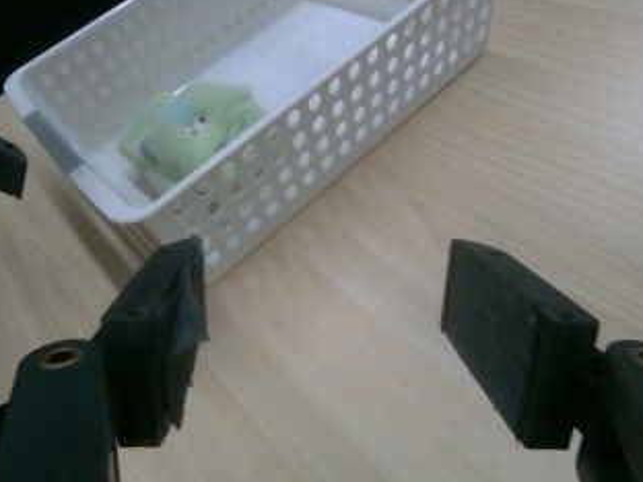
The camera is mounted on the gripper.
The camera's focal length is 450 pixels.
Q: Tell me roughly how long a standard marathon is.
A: A standard marathon is about 42.2 kilometers long.
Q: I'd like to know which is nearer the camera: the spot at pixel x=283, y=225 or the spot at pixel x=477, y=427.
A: the spot at pixel x=477, y=427
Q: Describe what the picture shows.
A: A black two-fingered gripper is open above a light wood surface, near a white perforated plastic basket holding a green plush toy.
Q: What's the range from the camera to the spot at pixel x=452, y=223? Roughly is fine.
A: approximately 259 mm
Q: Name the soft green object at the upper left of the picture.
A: A plush toy
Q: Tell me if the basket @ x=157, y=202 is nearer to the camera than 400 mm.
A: yes
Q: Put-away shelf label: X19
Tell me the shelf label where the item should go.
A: X19
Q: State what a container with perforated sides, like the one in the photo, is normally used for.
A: It is used for storing and organizing small items.
